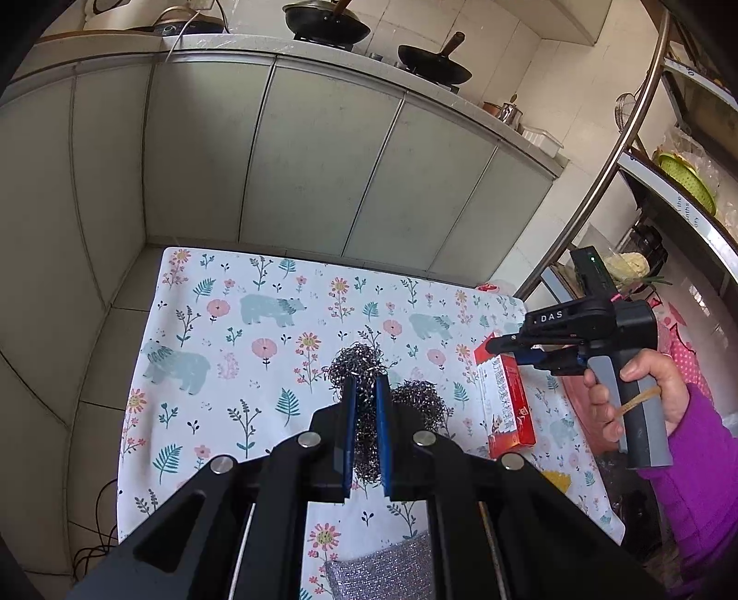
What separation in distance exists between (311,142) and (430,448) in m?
0.887

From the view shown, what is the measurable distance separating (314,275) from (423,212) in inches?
32.48

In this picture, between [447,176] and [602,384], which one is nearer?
[602,384]

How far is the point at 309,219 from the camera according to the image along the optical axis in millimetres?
946

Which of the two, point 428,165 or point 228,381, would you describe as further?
point 428,165

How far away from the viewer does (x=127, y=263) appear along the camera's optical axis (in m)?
0.685

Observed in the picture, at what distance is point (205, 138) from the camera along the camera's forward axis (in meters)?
0.630

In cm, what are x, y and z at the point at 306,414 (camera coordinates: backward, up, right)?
(-21.0, -7.8, -4.7)

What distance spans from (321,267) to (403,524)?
0.879ft

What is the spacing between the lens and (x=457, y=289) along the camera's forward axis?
0.392 metres

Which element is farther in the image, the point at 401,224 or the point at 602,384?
the point at 401,224

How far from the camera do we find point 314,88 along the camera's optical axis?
0.607 m

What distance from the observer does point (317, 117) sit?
681mm

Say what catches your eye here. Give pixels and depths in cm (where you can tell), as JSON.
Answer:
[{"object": "steel wool scrubber", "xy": [357, 363]}, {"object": "silver glitter sponge", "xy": [382, 567]}, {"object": "floral tablecloth", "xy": [230, 323], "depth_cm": 23.8}, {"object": "metal rack", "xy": [646, 115]}, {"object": "yellow scrap", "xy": [558, 480]}]

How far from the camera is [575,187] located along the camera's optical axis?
864 millimetres

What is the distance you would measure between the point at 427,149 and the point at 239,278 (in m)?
0.819

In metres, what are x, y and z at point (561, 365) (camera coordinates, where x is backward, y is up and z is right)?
(-0.255, -0.056, 0.213)

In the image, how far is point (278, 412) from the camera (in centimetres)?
20.2
